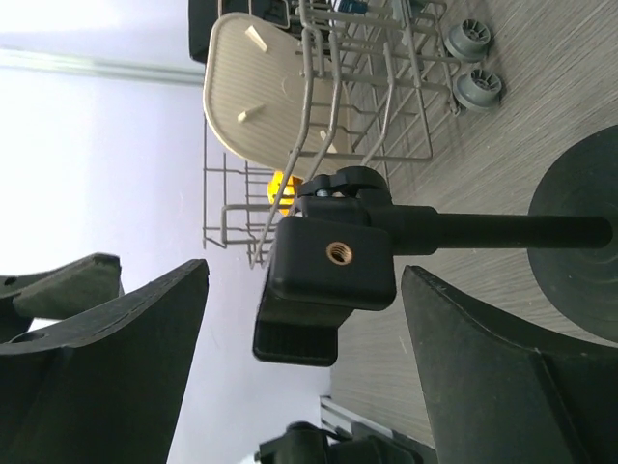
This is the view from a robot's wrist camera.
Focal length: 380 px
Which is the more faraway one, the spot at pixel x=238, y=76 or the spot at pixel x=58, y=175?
spot at pixel x=58, y=175
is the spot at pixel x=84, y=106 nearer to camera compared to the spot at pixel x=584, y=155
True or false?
false
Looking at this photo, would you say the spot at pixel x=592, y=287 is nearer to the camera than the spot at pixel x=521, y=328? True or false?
false
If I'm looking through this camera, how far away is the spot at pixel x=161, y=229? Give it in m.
0.762
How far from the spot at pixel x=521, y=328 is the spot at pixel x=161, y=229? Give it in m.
0.762
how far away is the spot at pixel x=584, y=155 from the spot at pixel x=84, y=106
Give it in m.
0.893
